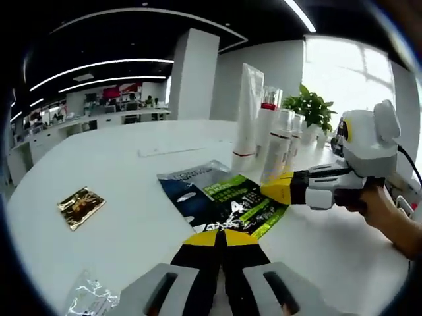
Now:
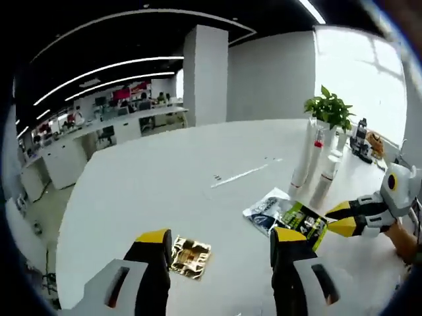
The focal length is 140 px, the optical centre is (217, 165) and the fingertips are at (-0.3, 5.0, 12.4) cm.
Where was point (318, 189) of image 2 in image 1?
[269, 155]
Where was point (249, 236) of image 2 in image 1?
[151, 199]
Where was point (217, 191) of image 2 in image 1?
[149, 158]
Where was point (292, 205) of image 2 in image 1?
[231, 177]
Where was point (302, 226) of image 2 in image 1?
[236, 201]
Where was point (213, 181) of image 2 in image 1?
[150, 151]
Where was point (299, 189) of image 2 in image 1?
[248, 162]
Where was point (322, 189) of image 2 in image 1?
[273, 154]
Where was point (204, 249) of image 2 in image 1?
[95, 200]
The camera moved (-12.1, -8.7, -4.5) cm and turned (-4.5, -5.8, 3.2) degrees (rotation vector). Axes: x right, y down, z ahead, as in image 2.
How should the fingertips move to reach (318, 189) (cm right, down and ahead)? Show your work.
Same point in image 1: (269, 155)
Lens distortion: too large to triangulate
Estimated depth ~ 23.5 cm
Right of the camera ~ 21.3 cm
Down from the camera ~ 4.9 cm
Offset = (right, down, depth) - fingertips = (21.3, 4.9, 23.5) - (-0.3, 5.0, 12.4) = (21.6, -0.1, 11.1) cm
If I closed now, would that point be between the fingertips? no
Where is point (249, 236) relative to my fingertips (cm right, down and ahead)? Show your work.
Same point in image 1: (151, 199)
Lens distortion: too large to triangulate
Estimated depth ~ 21.5 cm
Right of the camera ~ 5.5 cm
Down from the camera ~ 12.2 cm
Offset = (right, down, depth) - fingertips = (5.5, 12.2, 21.5) - (-0.3, 5.0, 12.4) = (5.8, 7.2, 9.1) cm
If I closed now, would that point be between the fingertips? no
